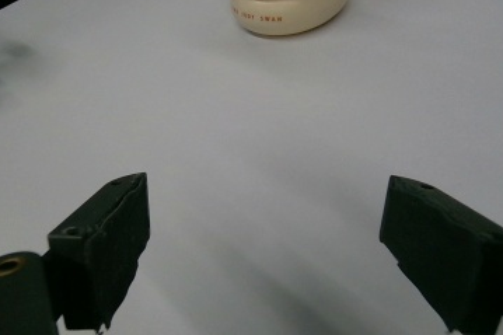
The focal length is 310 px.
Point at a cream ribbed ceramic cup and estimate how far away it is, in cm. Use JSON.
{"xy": [271, 16], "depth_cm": 23.5}
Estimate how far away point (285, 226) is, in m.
0.15
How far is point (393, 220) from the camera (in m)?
0.09
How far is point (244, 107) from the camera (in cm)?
21.3
